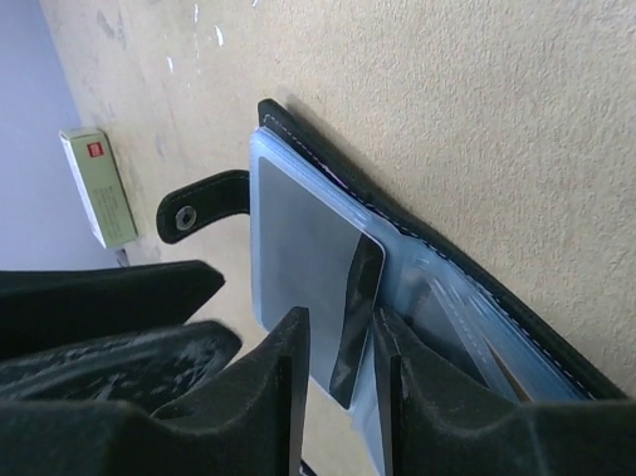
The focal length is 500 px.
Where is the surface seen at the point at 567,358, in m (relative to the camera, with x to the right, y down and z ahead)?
(0.051, 0.024, 0.096)

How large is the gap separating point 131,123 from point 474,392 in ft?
1.16

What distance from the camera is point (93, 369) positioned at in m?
0.13

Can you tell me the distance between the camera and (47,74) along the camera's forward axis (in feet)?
2.00

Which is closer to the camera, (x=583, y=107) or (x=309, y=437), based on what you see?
(x=583, y=107)

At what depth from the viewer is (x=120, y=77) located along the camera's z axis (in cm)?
35.6

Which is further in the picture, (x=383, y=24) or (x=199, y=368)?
(x=199, y=368)

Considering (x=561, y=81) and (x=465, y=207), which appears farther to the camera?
(x=465, y=207)

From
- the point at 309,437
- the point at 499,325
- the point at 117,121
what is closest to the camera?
the point at 499,325

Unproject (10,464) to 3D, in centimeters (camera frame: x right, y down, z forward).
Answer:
(-2.0, 1.5, 3.2)

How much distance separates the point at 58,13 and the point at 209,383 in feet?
1.68

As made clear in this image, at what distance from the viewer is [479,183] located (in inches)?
4.14

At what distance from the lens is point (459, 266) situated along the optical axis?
115 mm

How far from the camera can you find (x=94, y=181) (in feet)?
1.60

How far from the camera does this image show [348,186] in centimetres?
13.5

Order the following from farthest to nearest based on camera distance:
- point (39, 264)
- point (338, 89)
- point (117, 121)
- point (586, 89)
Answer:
point (39, 264), point (117, 121), point (338, 89), point (586, 89)

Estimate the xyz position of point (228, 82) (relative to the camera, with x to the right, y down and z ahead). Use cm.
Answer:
(-3.6, -6.2, 20.2)

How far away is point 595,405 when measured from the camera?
0.03m

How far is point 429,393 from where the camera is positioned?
0.262 feet

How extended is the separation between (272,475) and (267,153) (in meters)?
0.11

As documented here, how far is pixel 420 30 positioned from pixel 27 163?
2.084 ft

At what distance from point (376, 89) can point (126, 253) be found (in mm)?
595

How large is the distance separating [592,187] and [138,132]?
1.107 feet
